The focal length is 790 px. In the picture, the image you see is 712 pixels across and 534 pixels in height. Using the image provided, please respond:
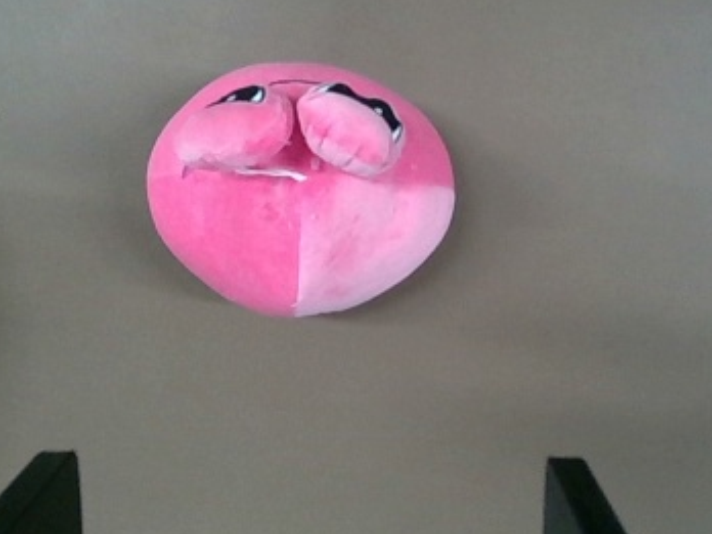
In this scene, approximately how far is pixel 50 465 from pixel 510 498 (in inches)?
19.84

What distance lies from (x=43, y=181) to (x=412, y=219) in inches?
10.87

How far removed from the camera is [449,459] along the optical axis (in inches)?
23.45

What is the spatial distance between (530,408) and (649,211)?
166mm

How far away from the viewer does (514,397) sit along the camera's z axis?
1.923 feet

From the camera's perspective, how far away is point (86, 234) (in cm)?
56.9

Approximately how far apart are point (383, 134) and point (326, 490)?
31.9cm

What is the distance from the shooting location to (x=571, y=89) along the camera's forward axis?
0.544 meters

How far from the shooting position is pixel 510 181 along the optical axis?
557mm

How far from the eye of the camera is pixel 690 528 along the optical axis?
1.976ft

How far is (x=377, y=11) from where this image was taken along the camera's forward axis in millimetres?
536

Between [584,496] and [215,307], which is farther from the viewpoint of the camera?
[215,307]

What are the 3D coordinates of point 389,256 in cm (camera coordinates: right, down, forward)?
(2.0, -0.7, 46.1)

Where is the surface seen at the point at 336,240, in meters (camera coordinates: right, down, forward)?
(-0.010, -0.015, 0.436)

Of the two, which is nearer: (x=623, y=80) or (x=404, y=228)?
(x=404, y=228)

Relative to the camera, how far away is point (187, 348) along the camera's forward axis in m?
0.584

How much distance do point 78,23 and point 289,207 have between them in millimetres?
239

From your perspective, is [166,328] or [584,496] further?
[166,328]

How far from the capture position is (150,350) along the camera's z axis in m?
0.585

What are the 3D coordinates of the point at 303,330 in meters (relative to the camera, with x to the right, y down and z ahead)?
(-0.037, 0.045, 0.580)

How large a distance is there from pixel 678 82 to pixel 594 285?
155 millimetres

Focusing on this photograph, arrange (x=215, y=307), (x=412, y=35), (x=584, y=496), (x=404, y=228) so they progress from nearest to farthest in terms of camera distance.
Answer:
(x=584, y=496) < (x=404, y=228) < (x=412, y=35) < (x=215, y=307)

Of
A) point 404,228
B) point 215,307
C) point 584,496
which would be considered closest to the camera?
point 584,496
